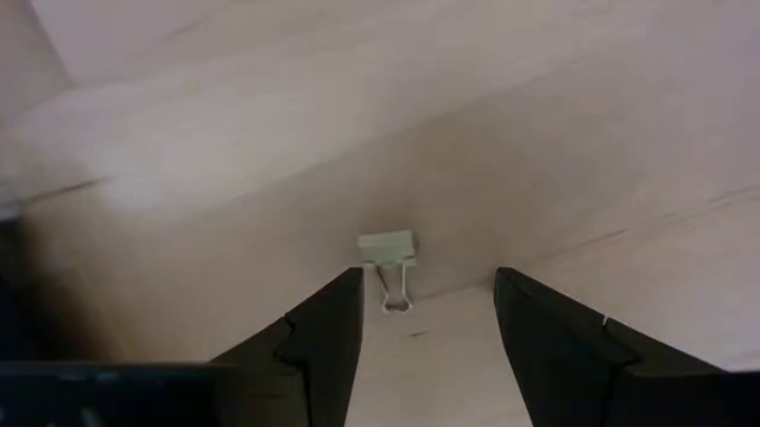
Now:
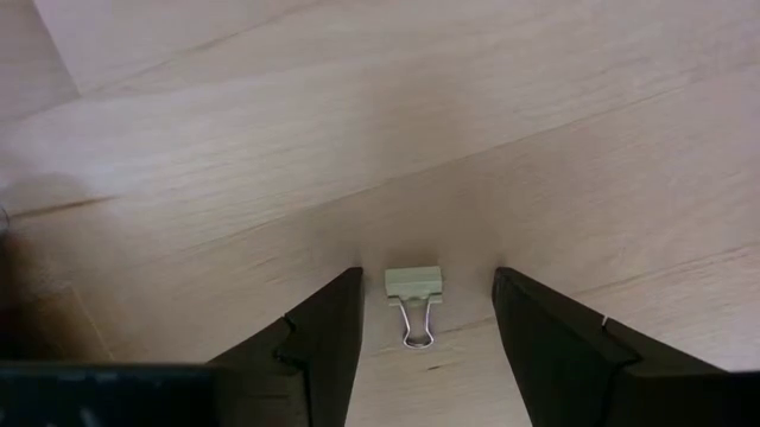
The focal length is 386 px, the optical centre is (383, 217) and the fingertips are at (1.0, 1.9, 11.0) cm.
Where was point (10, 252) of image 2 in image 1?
[22, 235]
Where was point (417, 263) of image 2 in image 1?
[392, 227]
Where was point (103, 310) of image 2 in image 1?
[105, 284]
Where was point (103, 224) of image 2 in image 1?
[101, 204]
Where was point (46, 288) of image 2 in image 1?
[54, 267]
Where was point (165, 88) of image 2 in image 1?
[148, 73]
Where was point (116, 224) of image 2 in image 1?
[113, 204]
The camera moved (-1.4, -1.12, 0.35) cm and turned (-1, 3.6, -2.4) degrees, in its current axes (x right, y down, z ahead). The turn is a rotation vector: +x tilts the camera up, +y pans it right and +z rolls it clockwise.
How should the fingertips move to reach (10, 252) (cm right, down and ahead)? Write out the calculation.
Same point in image 1: (22, 235)
Lens distortion: small
With the camera's turn undone = (22, 235) rotated by (1, -3.6, 2.4) degrees = (-27, 213)
Parallax in y = 213 - 252 = -39 px
Pixels from centre = 213 - 217 = -4 px
Depth = (focal length · move down - pixels from centre · move ahead) / parallax = (386 · (-1.12) - (-4) · 0.35) / (-39) = (-432.32 - (-1.4)) / (-39) = -430.92 / (-39) = 11.0 cm
Right of the camera ≈ -10.8 cm
Down from the camera ≈ 1.0 cm
Offset = (right, down, depth) - fingertips = (-10.8, 1.0, 11.0) - (1.0, 1.9, 11.0) = (-11.8, -0.9, 0.0) cm
Between the fingers? no
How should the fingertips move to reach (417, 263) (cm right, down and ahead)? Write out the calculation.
Same point in image 1: (392, 227)
Lens distortion: small
With the camera's turn undone = (392, 227) rotated by (1, -3.6, 2.4) degrees = (367, 220)
Parallax in x = 367 - 417 = -50 px
Pixels from centre = 367 - 383 = -16 px
Depth = (focal length · move right - pixels from centre · move ahead) / parallax = (386 · (-1.4) - (-16) · 0.35) / (-50) = (-540.4 - (-5.6)) / (-50) = -534.8 / (-50) = 10.7 cm
Right of the camera = (x - centre x) · depth / focal length = (417 - 383) · 10.7 / 386 = 0.9 cm
Down from the camera = (y - centre y) · depth / focal length = (263 - 217) · 10.7 / 386 = 1.3 cm
Offset = (right, down, depth) - fingertips = (0.9, 1.3, 10.7) - (1.0, 1.9, 11.0) = (-0.1, -0.6, -0.3) cm
Between the fingers? yes
